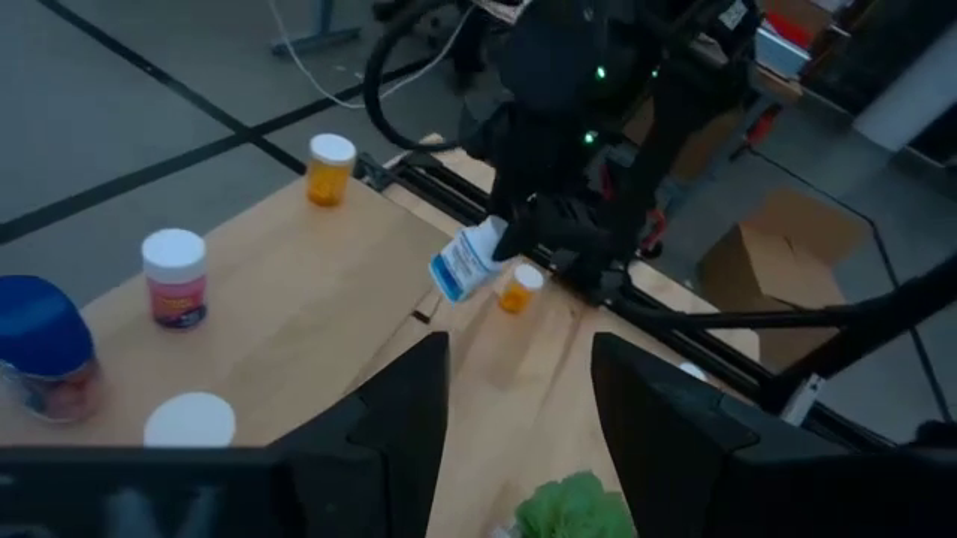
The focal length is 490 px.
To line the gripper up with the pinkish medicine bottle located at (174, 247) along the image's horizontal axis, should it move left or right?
left
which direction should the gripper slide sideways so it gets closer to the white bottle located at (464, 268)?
left
